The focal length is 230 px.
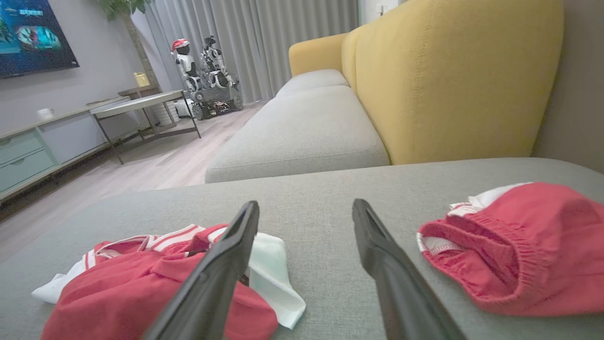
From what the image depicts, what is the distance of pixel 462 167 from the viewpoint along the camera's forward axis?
40.7 cm

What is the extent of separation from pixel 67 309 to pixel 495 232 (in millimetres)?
348

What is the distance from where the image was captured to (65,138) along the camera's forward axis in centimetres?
187.8

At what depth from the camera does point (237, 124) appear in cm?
260.8

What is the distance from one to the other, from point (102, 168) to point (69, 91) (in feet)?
3.10

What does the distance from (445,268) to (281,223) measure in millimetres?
202

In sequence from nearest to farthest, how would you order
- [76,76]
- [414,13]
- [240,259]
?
[240,259]
[414,13]
[76,76]

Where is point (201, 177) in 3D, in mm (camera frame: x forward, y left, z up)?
(1500, 653, 75)

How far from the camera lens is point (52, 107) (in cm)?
204.4

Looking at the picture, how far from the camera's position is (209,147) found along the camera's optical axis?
2.02m

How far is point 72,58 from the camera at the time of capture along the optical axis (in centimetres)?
218.8

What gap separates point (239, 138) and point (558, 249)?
80.5 centimetres

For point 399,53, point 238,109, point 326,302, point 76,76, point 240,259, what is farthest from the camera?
point 238,109

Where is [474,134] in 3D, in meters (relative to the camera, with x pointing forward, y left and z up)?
(0.511, -0.386, 0.122)

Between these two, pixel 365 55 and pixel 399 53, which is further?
pixel 365 55

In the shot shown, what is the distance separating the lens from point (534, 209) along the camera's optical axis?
20.4 centimetres

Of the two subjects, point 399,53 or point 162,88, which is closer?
point 399,53

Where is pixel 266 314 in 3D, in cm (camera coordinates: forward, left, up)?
(19.6, 3.0, -10.6)

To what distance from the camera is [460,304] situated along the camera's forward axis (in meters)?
0.20

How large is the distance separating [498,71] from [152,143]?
2.91 m

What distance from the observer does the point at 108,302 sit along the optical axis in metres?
0.17

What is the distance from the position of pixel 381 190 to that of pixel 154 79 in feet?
11.89

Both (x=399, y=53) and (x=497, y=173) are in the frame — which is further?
(x=399, y=53)
